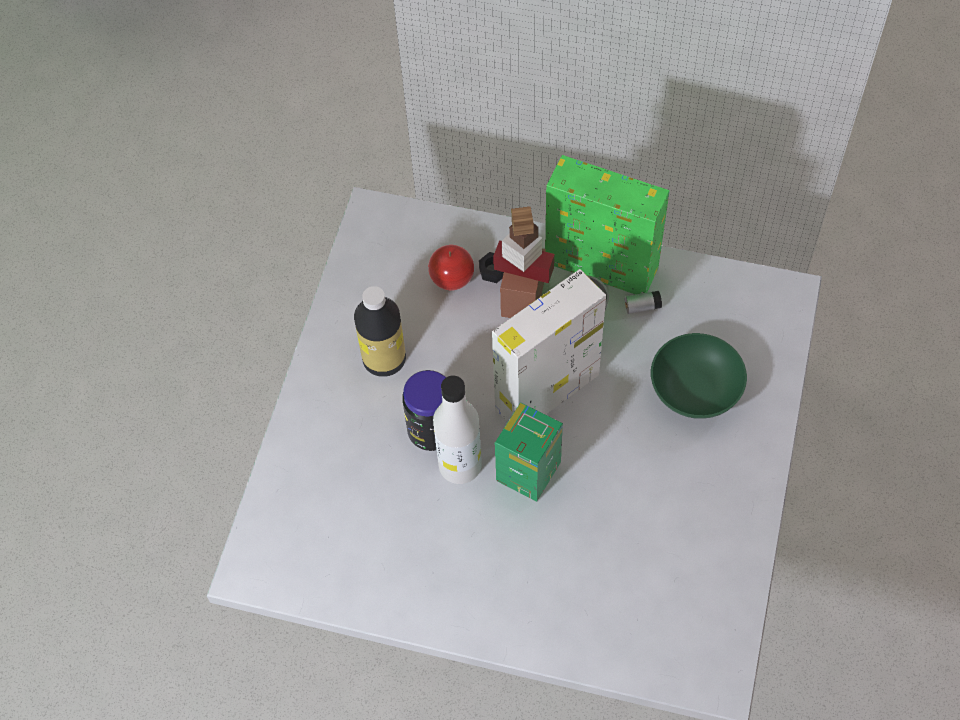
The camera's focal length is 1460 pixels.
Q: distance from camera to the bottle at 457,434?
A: Around 1.89 m
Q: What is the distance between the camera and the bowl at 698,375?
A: Around 2.09 m
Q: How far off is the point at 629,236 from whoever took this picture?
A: Around 2.04 m
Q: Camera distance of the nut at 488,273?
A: Around 2.16 m
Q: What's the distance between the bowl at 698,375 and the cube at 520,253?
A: Around 0.32 m
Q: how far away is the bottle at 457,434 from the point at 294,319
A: Around 1.24 m
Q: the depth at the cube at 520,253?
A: Around 2.02 m
